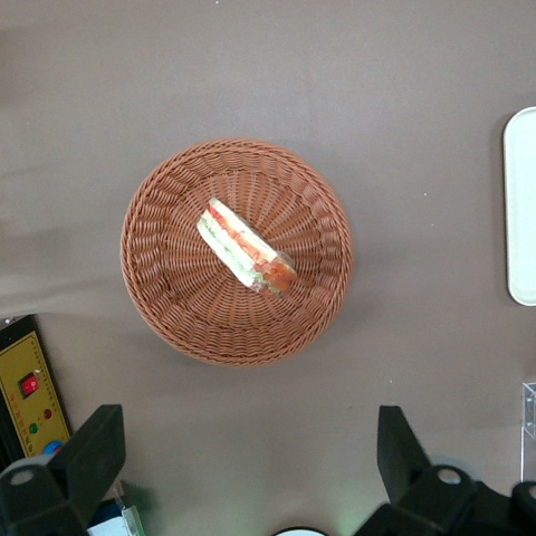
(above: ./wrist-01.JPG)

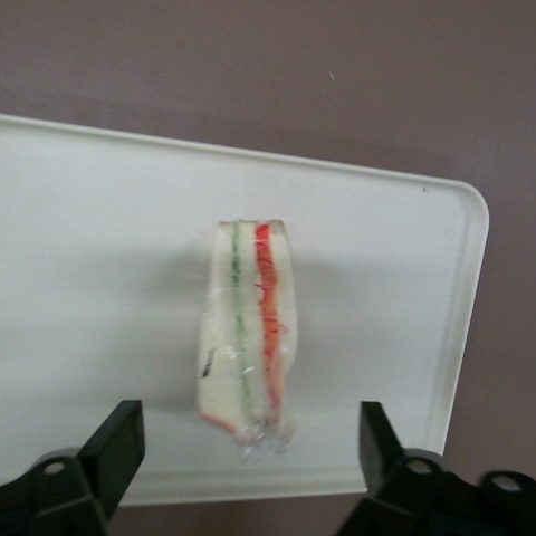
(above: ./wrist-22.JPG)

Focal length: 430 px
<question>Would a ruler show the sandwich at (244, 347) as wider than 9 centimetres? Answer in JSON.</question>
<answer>{"result": false}</answer>
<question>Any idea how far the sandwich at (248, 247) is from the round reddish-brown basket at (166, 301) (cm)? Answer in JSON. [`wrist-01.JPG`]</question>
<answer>{"result_cm": 17.4}</answer>
